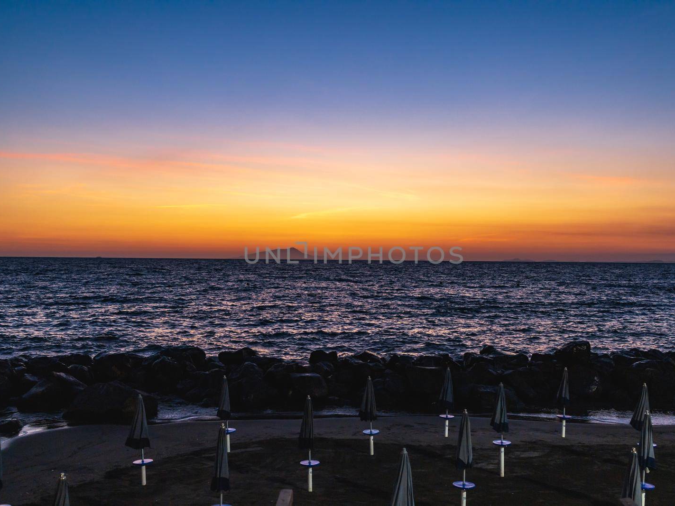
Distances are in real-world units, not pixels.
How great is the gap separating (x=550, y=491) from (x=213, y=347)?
1117 inches

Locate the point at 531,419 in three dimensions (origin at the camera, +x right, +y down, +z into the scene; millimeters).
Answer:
(6715, 5773, 17405)

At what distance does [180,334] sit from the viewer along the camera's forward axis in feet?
134

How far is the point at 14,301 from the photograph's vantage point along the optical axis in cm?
6280

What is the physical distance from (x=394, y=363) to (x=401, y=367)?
199cm

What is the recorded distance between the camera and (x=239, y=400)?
1930 centimetres

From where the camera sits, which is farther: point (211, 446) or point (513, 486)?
point (211, 446)

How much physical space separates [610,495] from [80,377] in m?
21.0

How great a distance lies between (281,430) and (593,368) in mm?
14374

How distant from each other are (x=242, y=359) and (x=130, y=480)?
15.3 m

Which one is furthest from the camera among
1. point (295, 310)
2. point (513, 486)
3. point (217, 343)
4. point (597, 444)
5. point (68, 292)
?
point (68, 292)

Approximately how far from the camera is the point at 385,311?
5702cm

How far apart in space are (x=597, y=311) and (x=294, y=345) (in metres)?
39.2

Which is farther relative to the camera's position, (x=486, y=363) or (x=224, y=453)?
(x=486, y=363)

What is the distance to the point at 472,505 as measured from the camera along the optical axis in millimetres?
10367

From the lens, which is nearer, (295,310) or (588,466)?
(588,466)

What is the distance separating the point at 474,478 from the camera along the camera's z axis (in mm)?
11700

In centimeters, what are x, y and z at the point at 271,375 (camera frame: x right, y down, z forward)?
(-265, 495, 2064)

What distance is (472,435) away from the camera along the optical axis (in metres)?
14.7

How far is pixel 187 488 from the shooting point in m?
11.3

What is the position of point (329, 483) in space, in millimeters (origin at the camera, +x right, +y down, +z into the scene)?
(-178, 5193, 11499)

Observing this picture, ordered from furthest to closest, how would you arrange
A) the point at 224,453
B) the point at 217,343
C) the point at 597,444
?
the point at 217,343
the point at 597,444
the point at 224,453

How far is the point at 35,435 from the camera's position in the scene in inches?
603
